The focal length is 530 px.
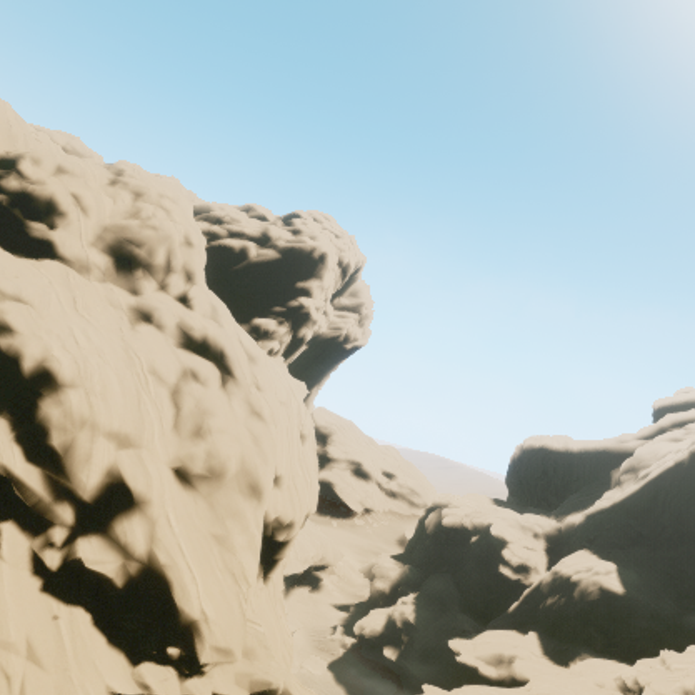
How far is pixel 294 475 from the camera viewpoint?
33.7m

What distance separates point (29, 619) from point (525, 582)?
51.8 m

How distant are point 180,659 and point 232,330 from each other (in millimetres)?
17848

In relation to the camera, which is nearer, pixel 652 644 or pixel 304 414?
pixel 304 414

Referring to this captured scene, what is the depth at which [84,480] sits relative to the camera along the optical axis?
23292 mm

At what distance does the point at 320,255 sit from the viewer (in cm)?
5351

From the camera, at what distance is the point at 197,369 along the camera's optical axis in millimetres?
30407

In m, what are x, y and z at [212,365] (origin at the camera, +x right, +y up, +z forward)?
(-7.33, -1.02, 31.27)

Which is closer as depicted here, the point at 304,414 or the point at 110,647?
the point at 110,647

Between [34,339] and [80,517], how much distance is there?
797 centimetres

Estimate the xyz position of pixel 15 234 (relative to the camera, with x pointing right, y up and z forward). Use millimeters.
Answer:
(-17962, 6270, 32146)

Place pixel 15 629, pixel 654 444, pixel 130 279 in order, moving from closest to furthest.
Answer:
pixel 15 629, pixel 130 279, pixel 654 444

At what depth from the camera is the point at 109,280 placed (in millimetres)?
33103

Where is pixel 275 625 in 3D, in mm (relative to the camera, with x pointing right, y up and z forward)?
(-3697, -15220, 30134)

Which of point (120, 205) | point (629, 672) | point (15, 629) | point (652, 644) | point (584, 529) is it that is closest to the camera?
point (15, 629)

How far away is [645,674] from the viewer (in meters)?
37.9

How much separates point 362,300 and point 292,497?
38.0 metres

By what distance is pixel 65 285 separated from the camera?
3028 cm

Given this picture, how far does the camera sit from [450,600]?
62511mm

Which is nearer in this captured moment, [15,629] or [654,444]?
[15,629]

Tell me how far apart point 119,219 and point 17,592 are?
22.5 meters

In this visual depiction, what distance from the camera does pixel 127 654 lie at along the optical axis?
21017mm

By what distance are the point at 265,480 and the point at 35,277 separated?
15.1 meters
